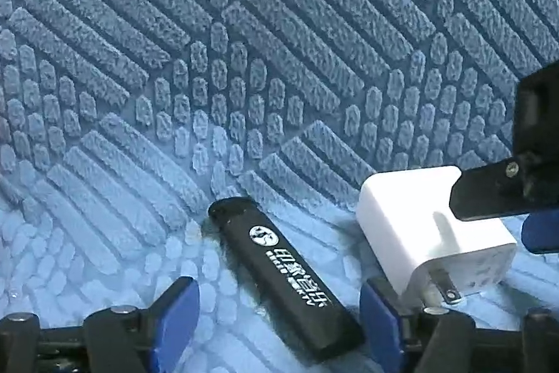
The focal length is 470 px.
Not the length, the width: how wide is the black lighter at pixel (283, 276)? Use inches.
0.8 in
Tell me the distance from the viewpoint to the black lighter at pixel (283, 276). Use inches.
6.7 in
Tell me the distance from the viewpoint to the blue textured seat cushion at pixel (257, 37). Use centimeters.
18.7 cm
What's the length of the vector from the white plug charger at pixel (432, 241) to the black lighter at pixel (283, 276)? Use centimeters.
5.6 cm
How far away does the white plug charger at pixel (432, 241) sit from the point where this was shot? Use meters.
0.165 m
